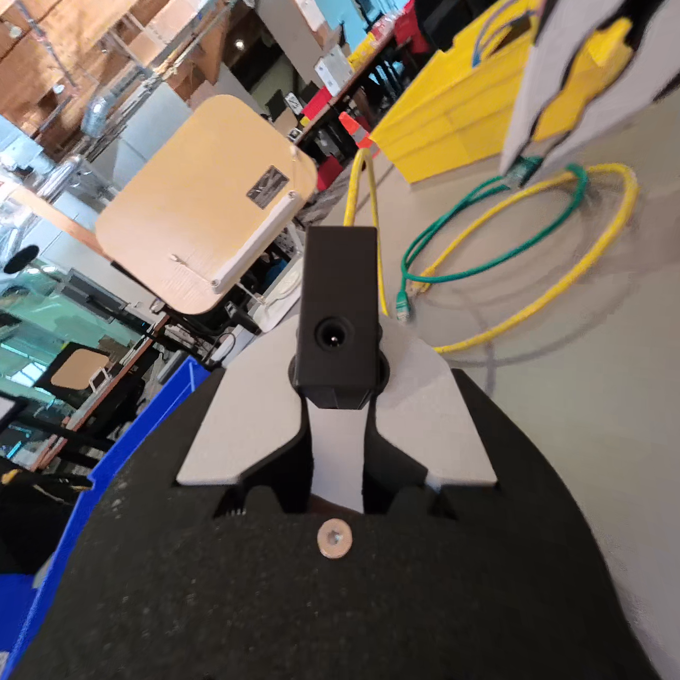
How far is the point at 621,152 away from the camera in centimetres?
24.1

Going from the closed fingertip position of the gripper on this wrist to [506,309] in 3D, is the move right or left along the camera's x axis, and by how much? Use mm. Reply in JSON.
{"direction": "right", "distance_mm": 135}

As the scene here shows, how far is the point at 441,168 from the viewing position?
0.440 meters

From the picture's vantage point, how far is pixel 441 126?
378 mm

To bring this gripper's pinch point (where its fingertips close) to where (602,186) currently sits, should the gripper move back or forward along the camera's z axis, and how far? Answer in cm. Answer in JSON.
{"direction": "forward", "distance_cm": 9.2}

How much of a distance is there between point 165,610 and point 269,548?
1.6 cm

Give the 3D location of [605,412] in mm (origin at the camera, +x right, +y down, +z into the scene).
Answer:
(141, 38, 152)

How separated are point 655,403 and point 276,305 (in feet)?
1.827

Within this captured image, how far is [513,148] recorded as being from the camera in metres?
0.183

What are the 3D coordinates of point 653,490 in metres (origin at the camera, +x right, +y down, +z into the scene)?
(0.138, 0.066, 0.126)

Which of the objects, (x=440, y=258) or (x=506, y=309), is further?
(x=440, y=258)

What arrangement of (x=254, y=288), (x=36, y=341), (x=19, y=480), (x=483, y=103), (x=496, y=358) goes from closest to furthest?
(x=496, y=358) < (x=483, y=103) < (x=19, y=480) < (x=254, y=288) < (x=36, y=341)

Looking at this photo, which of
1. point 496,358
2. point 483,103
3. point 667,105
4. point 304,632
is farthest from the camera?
point 483,103

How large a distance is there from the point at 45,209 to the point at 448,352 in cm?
547.0

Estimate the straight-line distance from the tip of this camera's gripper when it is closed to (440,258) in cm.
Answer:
21.9

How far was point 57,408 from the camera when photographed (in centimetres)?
357.2

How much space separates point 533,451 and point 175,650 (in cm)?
7.5

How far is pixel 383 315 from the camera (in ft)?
0.403

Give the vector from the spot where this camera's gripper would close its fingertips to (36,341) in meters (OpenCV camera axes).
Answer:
(-5.061, 0.037, 4.613)

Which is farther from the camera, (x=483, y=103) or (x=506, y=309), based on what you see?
(x=483, y=103)

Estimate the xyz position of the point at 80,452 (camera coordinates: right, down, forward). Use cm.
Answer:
(-214.6, 92.9, 235.7)

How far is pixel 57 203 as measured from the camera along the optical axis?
4.536 meters

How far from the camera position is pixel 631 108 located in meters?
0.146

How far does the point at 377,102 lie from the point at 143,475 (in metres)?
6.381

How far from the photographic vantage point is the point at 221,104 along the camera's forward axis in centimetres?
48.3

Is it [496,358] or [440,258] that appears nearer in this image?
[496,358]

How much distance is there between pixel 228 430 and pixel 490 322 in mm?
222
